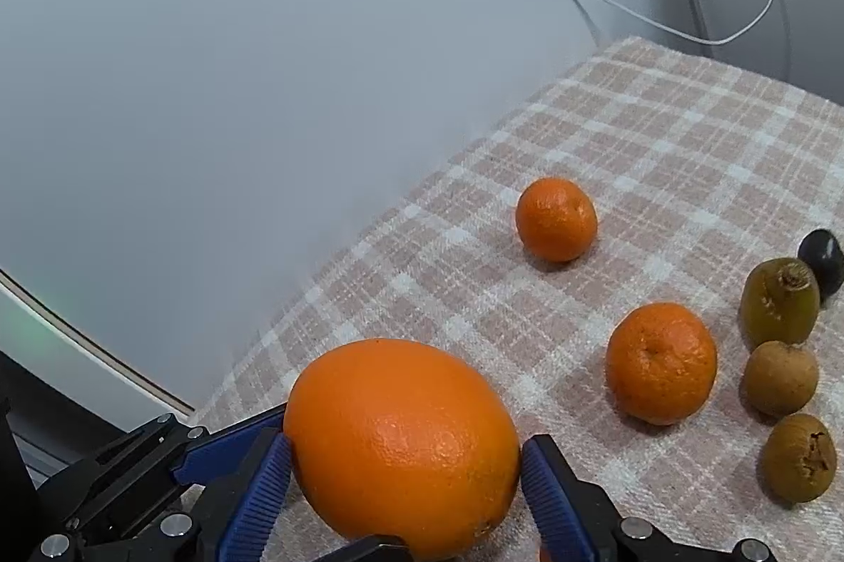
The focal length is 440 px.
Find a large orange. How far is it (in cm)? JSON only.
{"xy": [402, 447], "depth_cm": 9.9}
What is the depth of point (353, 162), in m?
0.256
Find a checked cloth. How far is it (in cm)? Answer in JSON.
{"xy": [718, 126], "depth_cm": 17.9}
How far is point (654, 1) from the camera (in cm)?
28.3
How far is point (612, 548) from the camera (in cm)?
6.7
